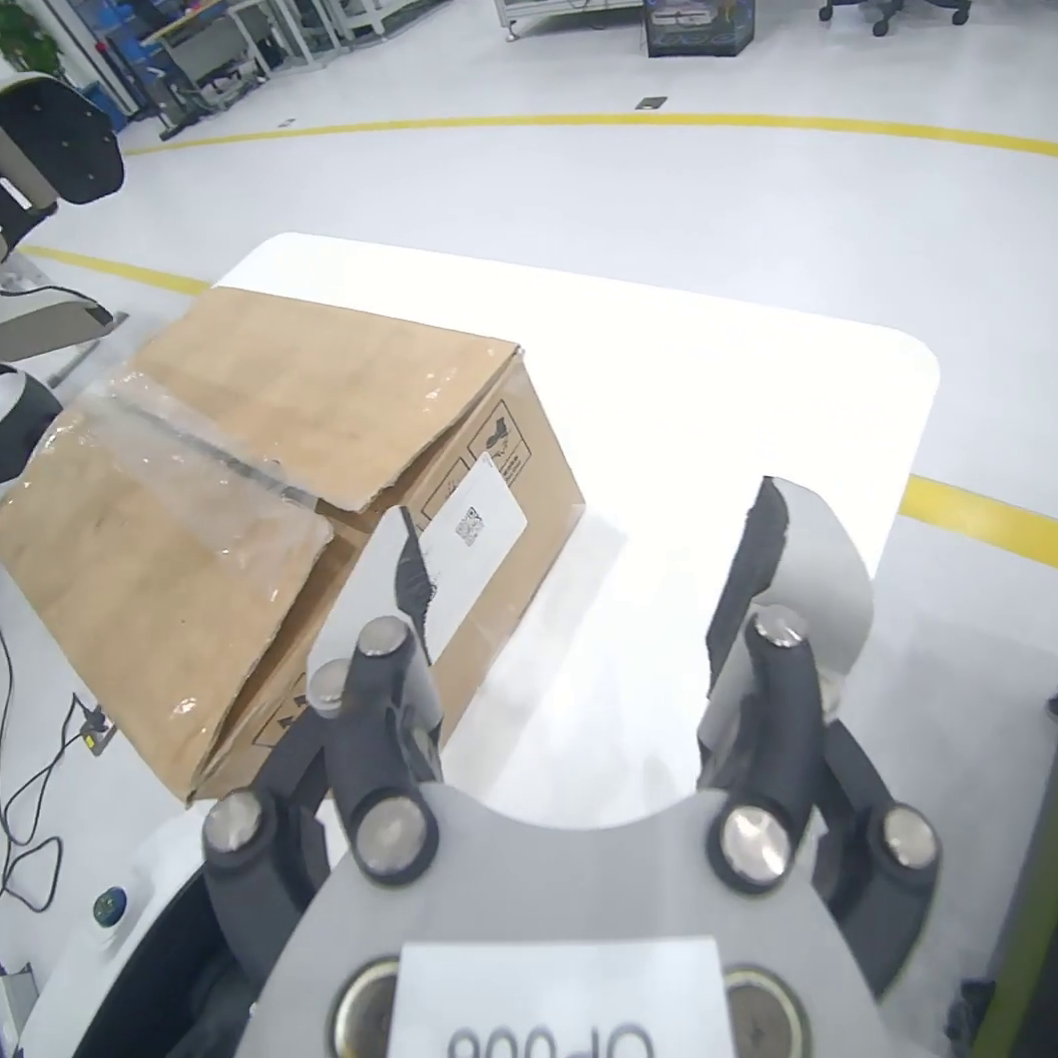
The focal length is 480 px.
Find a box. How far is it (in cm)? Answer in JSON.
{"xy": [259, 399], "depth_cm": 28.2}
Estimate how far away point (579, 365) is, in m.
0.463
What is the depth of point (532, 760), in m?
0.301
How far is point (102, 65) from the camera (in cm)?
362.3
